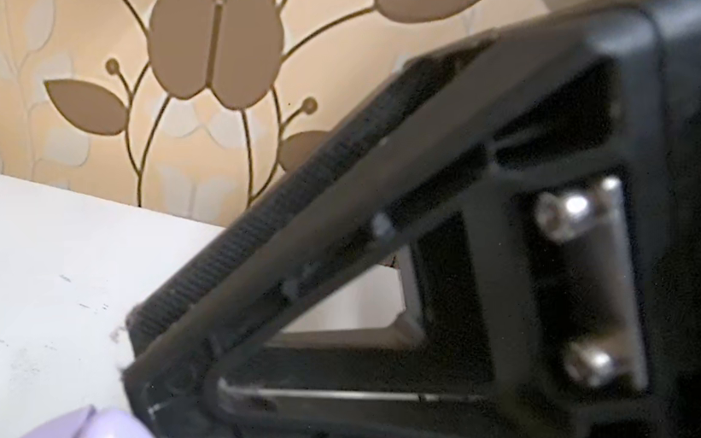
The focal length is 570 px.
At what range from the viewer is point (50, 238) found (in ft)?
1.670

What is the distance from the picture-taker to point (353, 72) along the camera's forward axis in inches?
25.23

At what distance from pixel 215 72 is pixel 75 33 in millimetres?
166

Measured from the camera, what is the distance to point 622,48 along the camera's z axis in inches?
3.41

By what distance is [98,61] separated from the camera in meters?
0.625

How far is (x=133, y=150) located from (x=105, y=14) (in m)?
0.144

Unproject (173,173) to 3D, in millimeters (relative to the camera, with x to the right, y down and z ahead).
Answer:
(-212, -53, 674)

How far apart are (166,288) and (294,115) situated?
1.850 feet

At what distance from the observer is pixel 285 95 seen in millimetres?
647

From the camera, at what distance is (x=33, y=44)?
2.016ft

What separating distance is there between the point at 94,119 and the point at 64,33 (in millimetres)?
94

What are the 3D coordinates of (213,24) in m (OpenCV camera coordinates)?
(-0.149, -0.194, 0.619)

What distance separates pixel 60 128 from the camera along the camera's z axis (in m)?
0.650

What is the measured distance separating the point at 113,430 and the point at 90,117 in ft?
2.147

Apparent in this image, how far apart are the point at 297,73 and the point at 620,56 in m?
0.574

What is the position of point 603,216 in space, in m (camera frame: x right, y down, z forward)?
(0.032, 0.000, 0.092)

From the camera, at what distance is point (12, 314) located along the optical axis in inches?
15.71

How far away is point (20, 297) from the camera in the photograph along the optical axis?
1.374 feet
